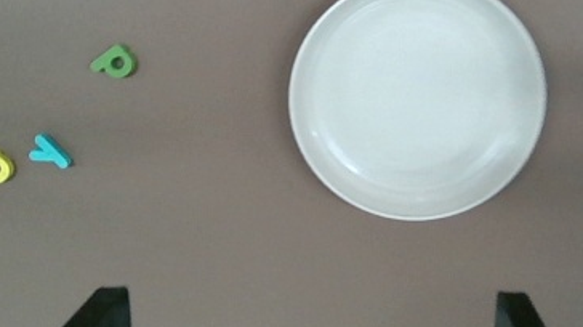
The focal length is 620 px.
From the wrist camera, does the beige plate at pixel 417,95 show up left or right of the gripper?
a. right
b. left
a. right

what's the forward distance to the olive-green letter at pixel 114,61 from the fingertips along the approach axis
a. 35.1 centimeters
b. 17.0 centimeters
a. 35.1 centimeters

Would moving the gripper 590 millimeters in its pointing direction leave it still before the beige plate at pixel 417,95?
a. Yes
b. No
b. No

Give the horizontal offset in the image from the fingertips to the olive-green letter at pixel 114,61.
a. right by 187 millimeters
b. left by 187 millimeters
b. left by 187 millimeters

